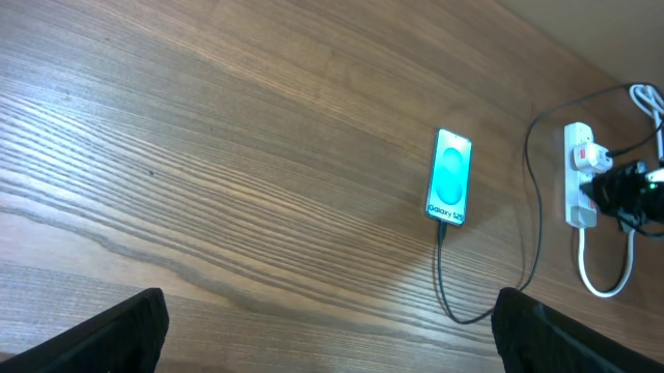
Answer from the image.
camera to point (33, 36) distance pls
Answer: 13.6 in from the camera.
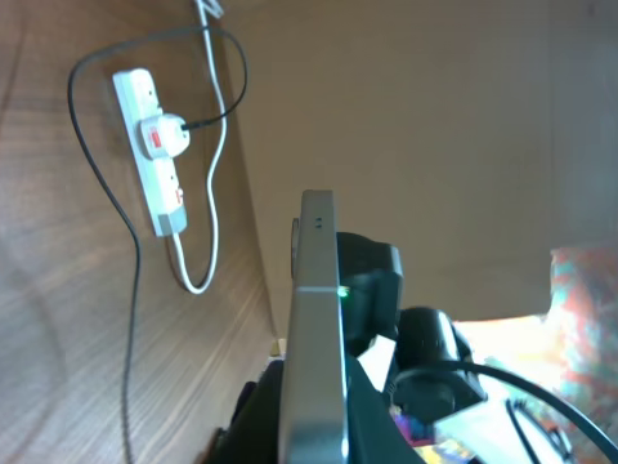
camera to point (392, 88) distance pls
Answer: 32.7 in from the camera.
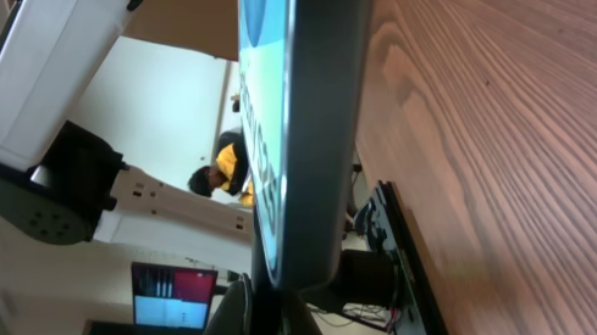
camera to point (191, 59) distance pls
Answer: 99.2 in from the camera.
